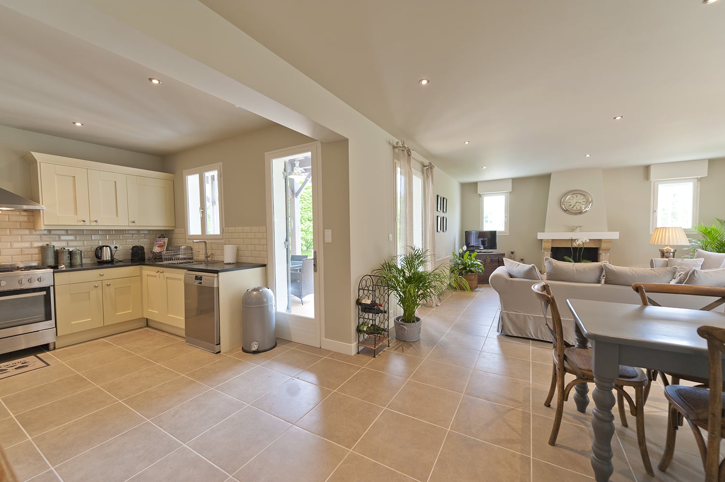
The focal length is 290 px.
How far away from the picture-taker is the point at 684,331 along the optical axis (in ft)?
4.51

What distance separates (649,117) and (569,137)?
0.85 meters

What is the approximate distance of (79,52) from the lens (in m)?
1.97

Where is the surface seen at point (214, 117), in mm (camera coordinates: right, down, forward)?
(-1589, -1329, 3078)

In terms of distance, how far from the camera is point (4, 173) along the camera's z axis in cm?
321

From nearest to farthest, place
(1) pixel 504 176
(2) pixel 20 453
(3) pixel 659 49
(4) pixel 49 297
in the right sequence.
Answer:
1. (2) pixel 20 453
2. (3) pixel 659 49
3. (4) pixel 49 297
4. (1) pixel 504 176

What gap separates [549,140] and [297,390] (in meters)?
4.67

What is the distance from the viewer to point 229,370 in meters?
2.67

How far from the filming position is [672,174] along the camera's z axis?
5.75m

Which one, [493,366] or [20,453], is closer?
[20,453]

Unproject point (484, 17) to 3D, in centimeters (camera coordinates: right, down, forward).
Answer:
(73, -134, 171)

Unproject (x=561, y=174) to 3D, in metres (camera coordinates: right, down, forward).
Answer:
(4.62, -1.55, 6.63)

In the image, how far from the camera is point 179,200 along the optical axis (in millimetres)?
4422

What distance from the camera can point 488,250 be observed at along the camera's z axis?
7.33m

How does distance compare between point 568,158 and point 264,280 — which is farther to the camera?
point 568,158

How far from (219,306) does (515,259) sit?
278 inches

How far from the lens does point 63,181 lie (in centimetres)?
343

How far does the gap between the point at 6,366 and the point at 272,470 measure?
3198mm

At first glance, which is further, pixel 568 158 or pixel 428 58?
pixel 568 158

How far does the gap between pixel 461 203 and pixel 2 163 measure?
333 inches

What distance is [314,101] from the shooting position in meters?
2.42

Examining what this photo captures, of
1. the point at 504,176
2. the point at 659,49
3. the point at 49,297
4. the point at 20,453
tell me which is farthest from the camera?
the point at 504,176

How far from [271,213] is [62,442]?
2.40 m
